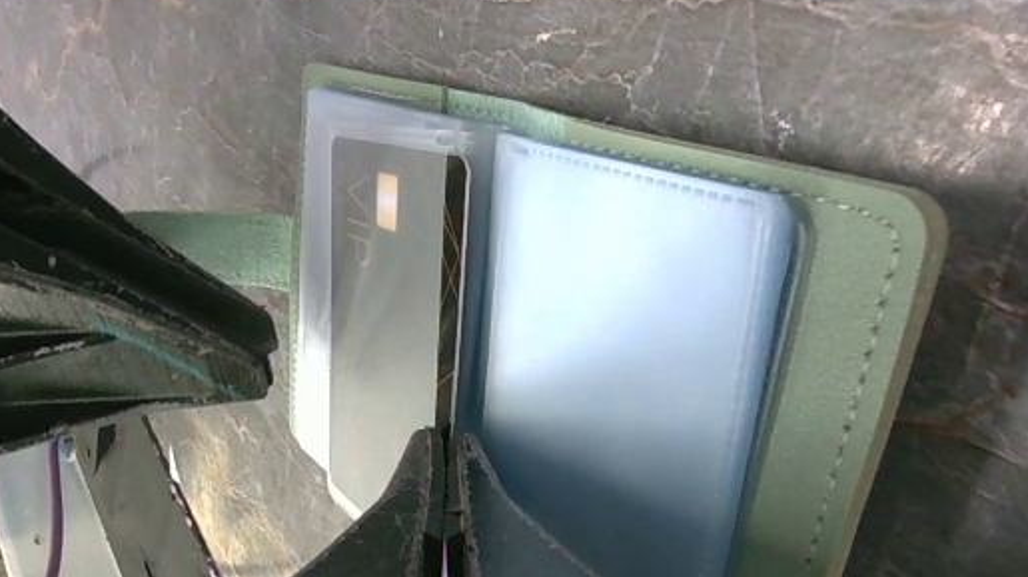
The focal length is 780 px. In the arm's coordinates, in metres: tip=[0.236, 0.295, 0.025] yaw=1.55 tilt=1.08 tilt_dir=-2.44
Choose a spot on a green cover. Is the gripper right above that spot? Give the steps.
Green cover: pixel (873, 248)
Going straight down, the gripper lands at: (504, 434)
Offset right in the image ≈ 0.073 m
Offset up in the image ≈ 0.039 m
Image right, in the arm's axes = (cos(yaw), sin(yaw)) = (cos(1.55), sin(1.55)) = (0.021, 1.000)
Image up, in the arm's axes = (-sin(yaw), cos(yaw)) = (-1.000, 0.021)
Move = offset right × image right + offset up × image up = 0.073 × (0.021, 1.000) + 0.039 × (-1.000, 0.021) = (-0.037, 0.074) m
New position = tip + move = (0.236, 0.295) + (-0.037, 0.074) = (0.199, 0.369) m
Length of the move = √((-0.037)² + 0.074²) = 0.083 m
Lined up (within 0.02 m)? 0.083 ≥ 0.02, so no
